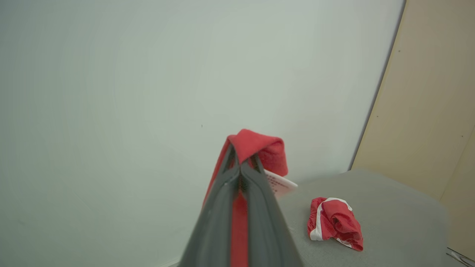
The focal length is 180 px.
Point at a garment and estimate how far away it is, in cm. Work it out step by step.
Location: (334, 223)
Edge pixels: (334, 238), (343, 199)
Span in the image = √((343 − 334)² + (238 − 199)²) = 40 px
Physical span ≈ 12.5 cm
Distance from the camera = focal length × physical span / span in the image = 180 × 12.5 / 40 = 56.2 cm
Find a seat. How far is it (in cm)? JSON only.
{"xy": [393, 207], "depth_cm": 78.5}
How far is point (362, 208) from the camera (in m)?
0.750
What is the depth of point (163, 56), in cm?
47.3
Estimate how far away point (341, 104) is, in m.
1.149
